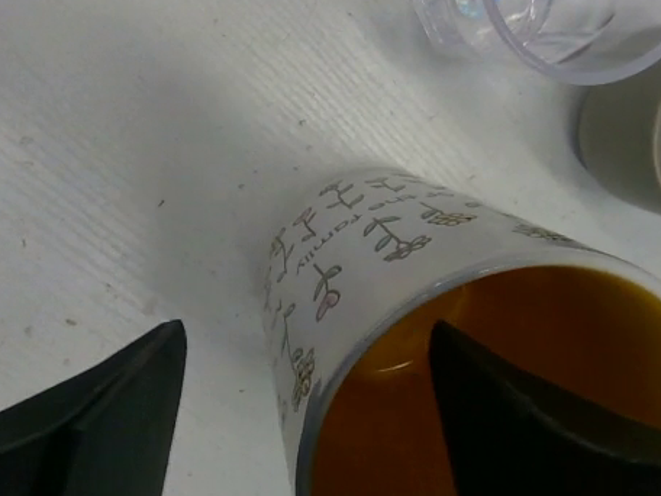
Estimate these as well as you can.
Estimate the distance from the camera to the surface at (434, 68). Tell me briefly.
Somewhere near 8 inches.
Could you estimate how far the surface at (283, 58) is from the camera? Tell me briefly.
Close to 8 inches.
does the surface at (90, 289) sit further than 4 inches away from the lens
yep
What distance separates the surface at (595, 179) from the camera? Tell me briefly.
Roughly 9 inches.
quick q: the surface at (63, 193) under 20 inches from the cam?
yep
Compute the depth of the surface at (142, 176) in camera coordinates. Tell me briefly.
That's 8 inches.
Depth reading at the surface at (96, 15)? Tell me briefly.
Estimated at 7 inches.
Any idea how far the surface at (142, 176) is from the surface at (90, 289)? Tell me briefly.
2 inches or so.
